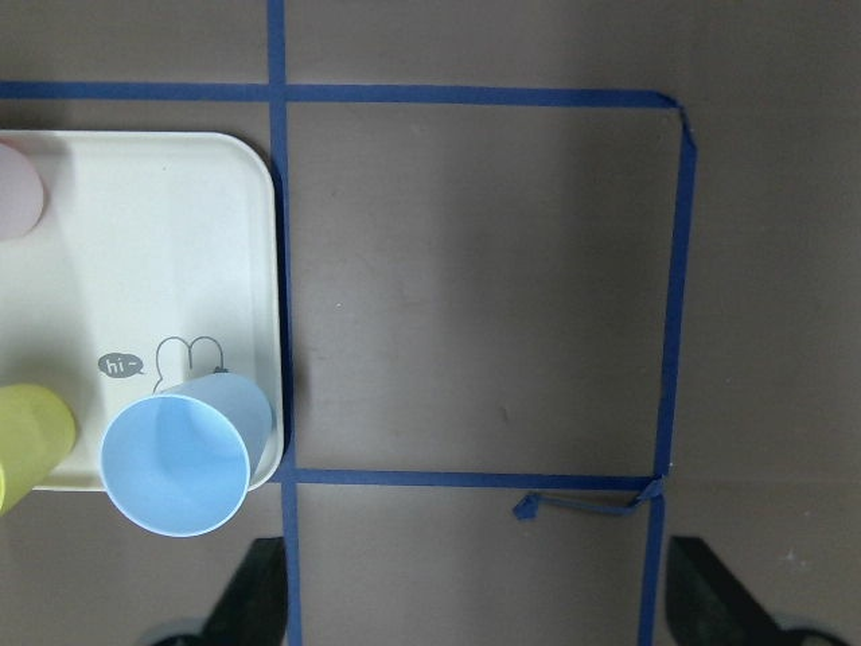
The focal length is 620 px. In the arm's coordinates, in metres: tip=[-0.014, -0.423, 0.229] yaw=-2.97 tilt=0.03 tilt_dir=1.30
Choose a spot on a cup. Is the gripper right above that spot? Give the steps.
Cup: pixel (180, 450)
Where the gripper would land: (460, 366)
Offset right in the picture ~ -0.171 m
Offset up in the picture ~ -0.042 m
Picture right, in the arm's axes = (cos(yaw), sin(yaw)) = (cos(-2.97), sin(-2.97)) = (-0.985, -0.171)
Picture up, in the arm's axes = (-sin(yaw), cos(yaw)) = (0.171, -0.985)
Move = offset right * picture right + offset up * picture up = -0.171 * (-0.985, -0.171) + (-0.042) * (0.171, -0.985) = (0.161, 0.071) m
Target = tip + move = (-0.014, -0.423) + (0.161, 0.071) = (0.147, -0.352) m
Distance to move = sqrt(0.161**2 + 0.071**2) = 0.176 m
Lined up (within 0.02 m)? 0.176 >= 0.02, so no
